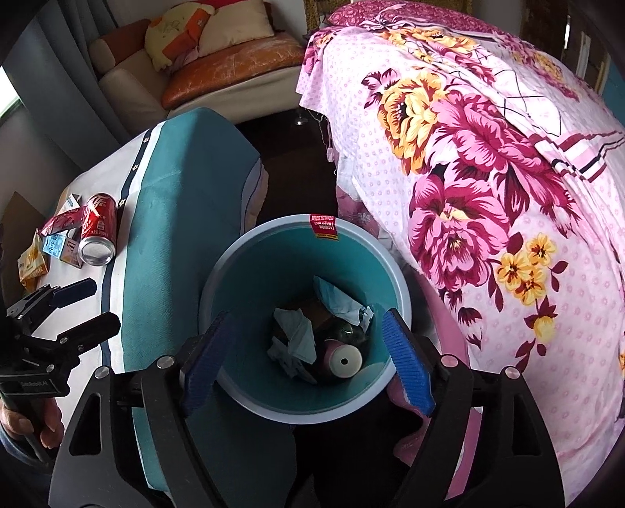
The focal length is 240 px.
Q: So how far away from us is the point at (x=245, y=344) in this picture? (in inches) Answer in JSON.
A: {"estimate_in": 12.7}
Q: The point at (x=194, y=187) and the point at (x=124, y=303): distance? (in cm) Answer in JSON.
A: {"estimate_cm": 18.4}
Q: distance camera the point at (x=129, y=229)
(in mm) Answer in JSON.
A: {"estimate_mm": 256}
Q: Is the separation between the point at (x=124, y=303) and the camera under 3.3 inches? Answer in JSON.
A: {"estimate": false}
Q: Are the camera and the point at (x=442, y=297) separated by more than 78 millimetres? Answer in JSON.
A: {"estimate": true}
